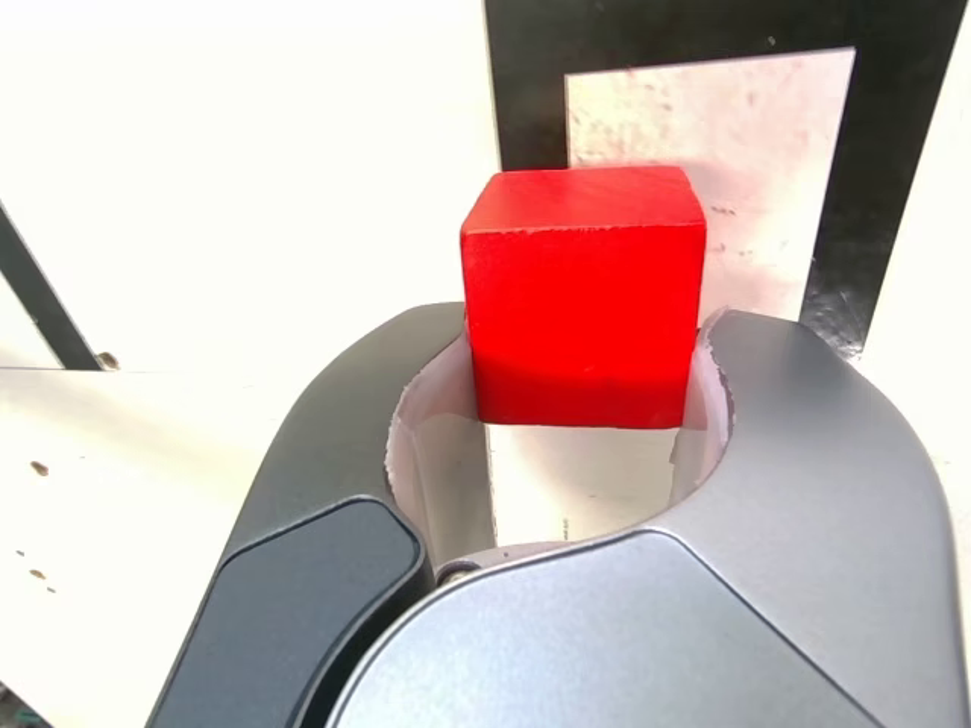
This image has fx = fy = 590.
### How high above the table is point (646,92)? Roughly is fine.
Its height is 0 inches.

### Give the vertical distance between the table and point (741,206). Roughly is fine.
It's 0 inches up.

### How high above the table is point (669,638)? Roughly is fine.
It's 5 inches up.

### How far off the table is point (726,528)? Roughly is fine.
Its height is 4 inches.

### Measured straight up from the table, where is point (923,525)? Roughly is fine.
Its height is 4 inches.

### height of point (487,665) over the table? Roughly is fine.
It's 5 inches up.

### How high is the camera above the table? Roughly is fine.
The camera is at 6 inches.

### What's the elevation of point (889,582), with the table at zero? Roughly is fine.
It's 4 inches up.

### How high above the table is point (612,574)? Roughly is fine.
It's 5 inches up.

